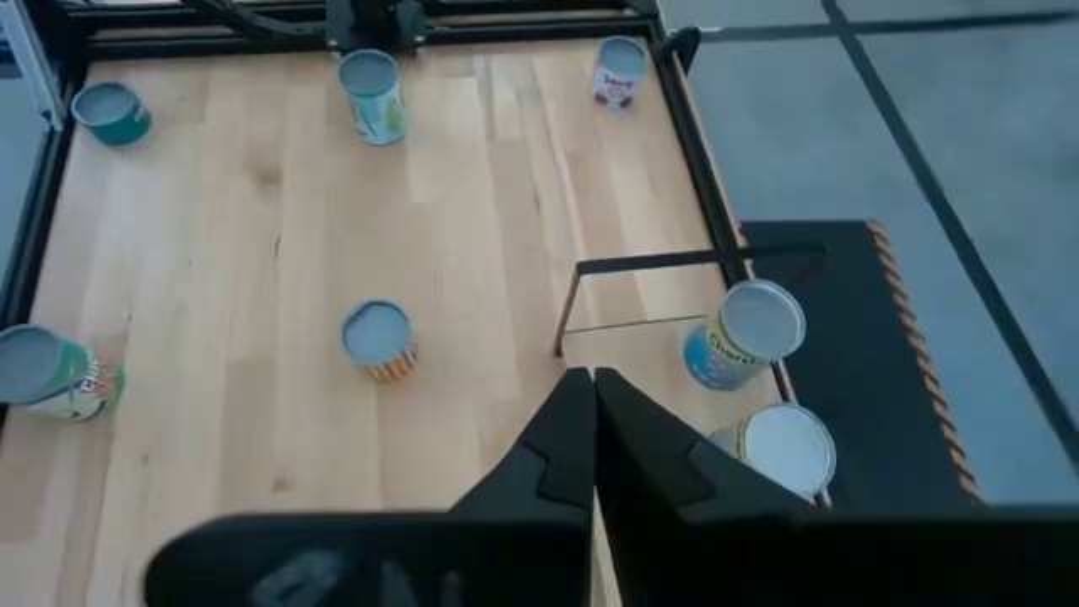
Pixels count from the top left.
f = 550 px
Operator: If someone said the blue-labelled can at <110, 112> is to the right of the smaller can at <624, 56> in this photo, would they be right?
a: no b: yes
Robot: a
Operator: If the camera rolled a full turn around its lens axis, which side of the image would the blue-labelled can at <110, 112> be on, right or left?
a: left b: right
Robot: a
